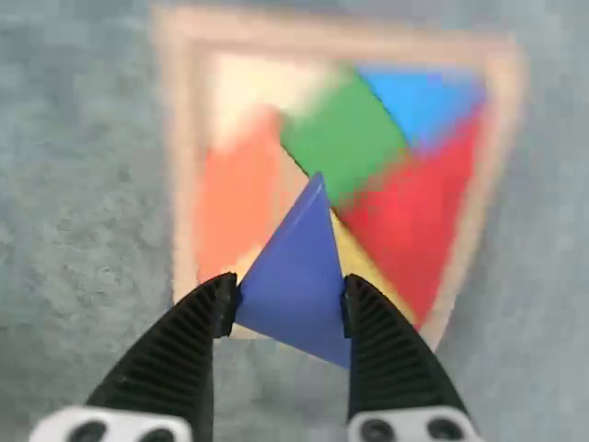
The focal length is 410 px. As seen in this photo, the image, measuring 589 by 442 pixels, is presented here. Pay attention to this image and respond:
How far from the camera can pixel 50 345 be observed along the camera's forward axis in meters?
0.18

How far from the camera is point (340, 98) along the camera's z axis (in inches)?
5.59

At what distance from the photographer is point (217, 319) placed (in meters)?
0.10

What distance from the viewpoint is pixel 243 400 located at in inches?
8.12

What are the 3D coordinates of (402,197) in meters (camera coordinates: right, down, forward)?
(0.039, -0.009, 0.161)

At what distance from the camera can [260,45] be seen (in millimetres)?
137

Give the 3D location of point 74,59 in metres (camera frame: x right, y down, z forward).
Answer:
(-0.077, -0.054, 0.139)

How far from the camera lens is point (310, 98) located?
0.15 meters

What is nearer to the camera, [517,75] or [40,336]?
[517,75]

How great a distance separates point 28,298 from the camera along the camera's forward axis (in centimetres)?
17.2

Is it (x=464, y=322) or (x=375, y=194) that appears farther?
(x=464, y=322)

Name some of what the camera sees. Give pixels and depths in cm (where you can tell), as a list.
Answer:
- tray (179, 139): 14.5 cm
- blue-violet triangle (298, 275)

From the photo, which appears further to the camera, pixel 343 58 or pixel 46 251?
pixel 46 251

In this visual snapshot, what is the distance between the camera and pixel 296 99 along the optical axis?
0.492 ft

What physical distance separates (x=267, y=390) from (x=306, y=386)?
0.02 metres

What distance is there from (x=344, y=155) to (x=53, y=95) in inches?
4.05

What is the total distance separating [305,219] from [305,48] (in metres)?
0.06

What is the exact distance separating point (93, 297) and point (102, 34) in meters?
0.10
